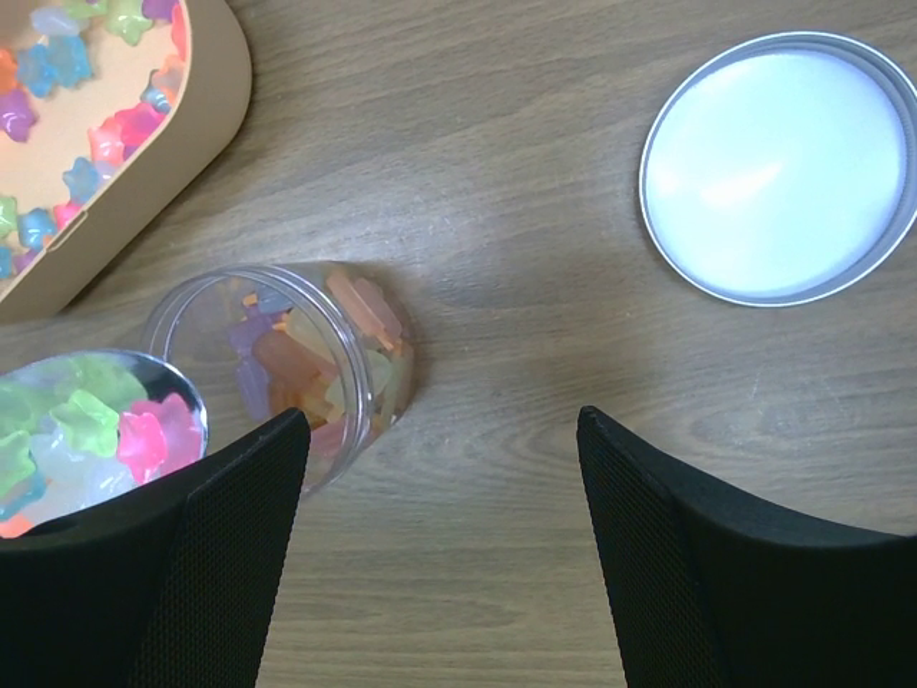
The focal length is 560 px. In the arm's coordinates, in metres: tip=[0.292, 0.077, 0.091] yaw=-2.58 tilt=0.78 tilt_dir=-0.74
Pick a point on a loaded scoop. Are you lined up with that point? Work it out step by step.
Loaded scoop: at (86, 430)
Spot straight below the gripper: (498, 371)
Offset right in the picture ≈ -0.104 m
Offset up in the picture ≈ -0.006 m
Picture right, in the arm's axes = (cos(yaw), sin(yaw)) = (cos(-2.58), sin(-2.58)) = (-0.846, -0.533)
Picture up, in the arm's axes = (-sin(yaw), cos(yaw)) = (0.533, -0.846)
Move = offset right * picture right + offset up * picture up = -0.104 * (-0.846, -0.533) + (-0.006) * (0.533, -0.846) = (0.085, 0.061) m
Goal = tip + move = (0.292, 0.077) + (0.085, 0.061) = (0.377, 0.138) m
Length of the move = sqrt(0.085^2 + 0.061^2) = 0.105 m
Lined up (within 0.02 m)? 0.105 >= 0.02, so no
